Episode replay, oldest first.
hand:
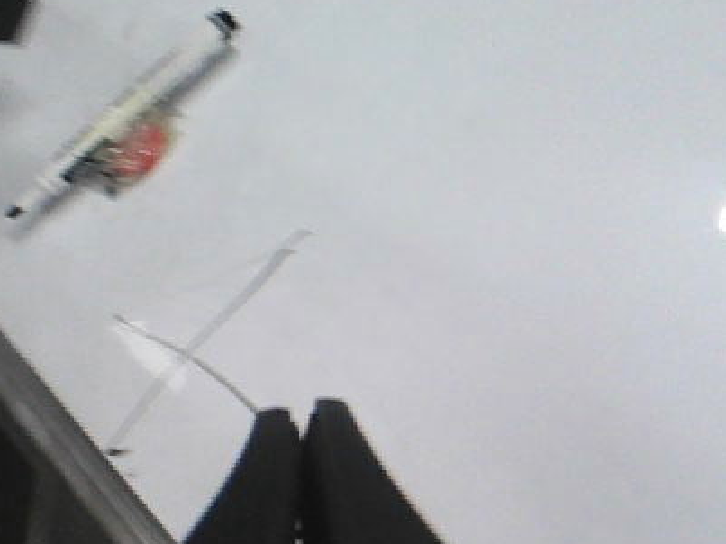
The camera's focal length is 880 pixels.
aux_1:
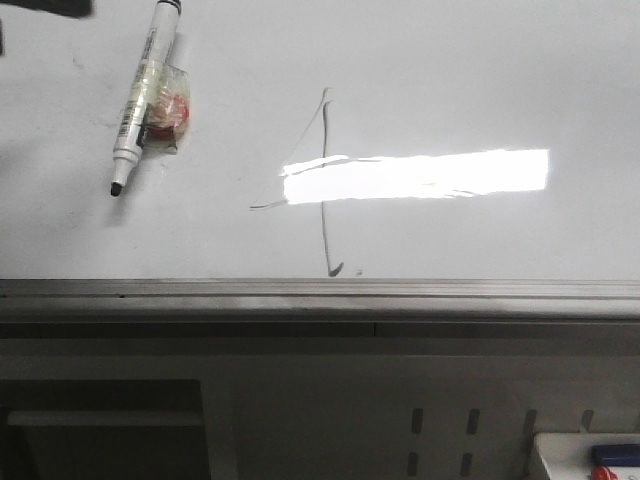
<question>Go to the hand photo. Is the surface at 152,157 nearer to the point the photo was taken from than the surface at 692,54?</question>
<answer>no</answer>
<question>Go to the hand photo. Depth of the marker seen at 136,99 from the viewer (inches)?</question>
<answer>15.9 inches</answer>
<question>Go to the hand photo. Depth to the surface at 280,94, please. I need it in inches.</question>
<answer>16.1 inches</answer>
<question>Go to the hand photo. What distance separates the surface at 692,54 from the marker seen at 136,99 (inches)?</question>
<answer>9.5 inches</answer>
